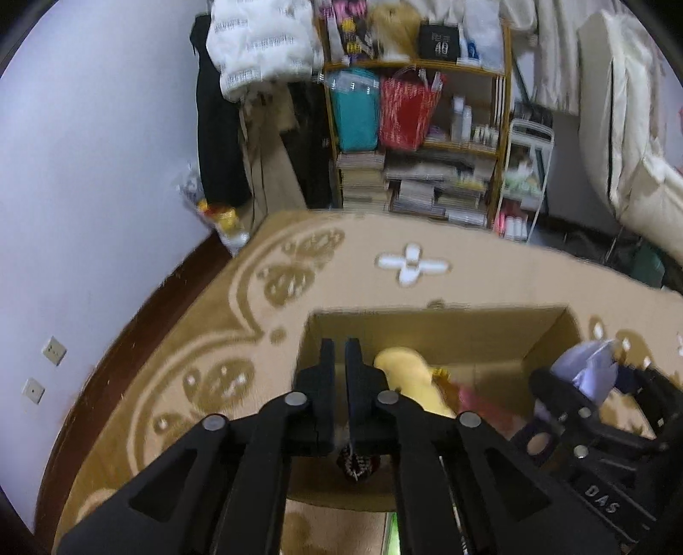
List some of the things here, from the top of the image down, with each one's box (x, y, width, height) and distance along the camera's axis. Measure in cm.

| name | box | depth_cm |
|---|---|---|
| black trousers | [190, 14, 62, 193] | 90.6 |
| wooden shelf | [324, 59, 181, 19] | 63.8 |
| teal bag | [332, 68, 47, 84] | 81.6 |
| red bag | [379, 72, 62, 79] | 74.0 |
| white bottle | [451, 97, 15, 46] | 77.4 |
| white bottle | [461, 106, 12, 37] | 80.7 |
| wooden shelf | [422, 139, 77, 20] | 82.2 |
| book | [337, 151, 48, 19] | 97.2 |
| clear plastic bag | [177, 164, 73, 93] | 109.9 |
| book | [342, 169, 43, 18] | 103.5 |
| book | [343, 187, 48, 15] | 108.0 |
| white bottle | [504, 216, 11, 24] | 97.2 |
| cardboard box | [288, 307, 293, 204] | 24.0 |
| yellow plush toy | [374, 347, 81, 71] | 22.2 |

